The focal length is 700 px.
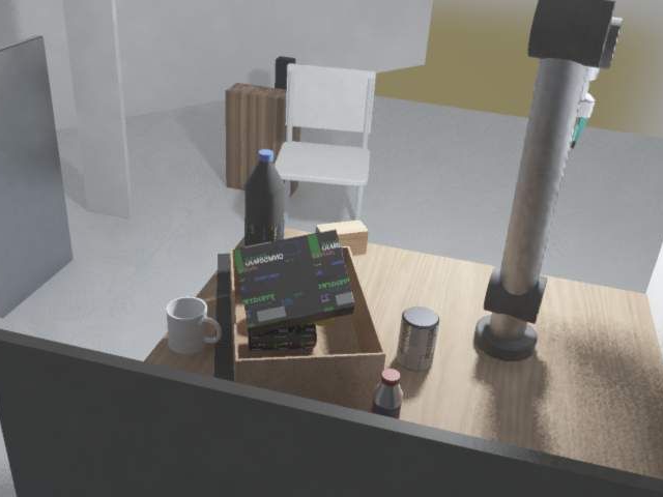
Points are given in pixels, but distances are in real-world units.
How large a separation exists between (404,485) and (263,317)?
1.699ft

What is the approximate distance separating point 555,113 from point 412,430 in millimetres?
587

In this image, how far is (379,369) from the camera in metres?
1.243

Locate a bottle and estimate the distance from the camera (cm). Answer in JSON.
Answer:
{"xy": [264, 203], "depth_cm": 150.5}

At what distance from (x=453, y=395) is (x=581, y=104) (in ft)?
2.157

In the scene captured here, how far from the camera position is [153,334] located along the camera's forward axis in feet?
9.346

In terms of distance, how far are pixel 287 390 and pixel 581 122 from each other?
2.778ft

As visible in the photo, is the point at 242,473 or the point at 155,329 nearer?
the point at 242,473

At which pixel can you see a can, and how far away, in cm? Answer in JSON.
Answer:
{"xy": [284, 339], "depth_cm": 137.8}

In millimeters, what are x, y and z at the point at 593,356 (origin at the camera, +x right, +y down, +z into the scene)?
(546, 226, 1462)

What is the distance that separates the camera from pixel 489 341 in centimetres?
142.8

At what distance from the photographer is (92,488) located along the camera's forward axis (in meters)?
0.987

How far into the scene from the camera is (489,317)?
1.502 m

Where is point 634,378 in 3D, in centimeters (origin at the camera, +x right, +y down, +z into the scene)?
(61.0, 26.2, 140.8)

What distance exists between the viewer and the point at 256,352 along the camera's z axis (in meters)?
1.396

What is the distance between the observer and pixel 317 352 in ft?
4.619

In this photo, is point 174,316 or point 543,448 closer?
point 543,448

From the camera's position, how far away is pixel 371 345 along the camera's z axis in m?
1.326

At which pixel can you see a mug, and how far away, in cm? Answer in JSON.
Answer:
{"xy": [189, 329], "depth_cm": 135.5}

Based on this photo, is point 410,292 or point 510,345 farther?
point 410,292
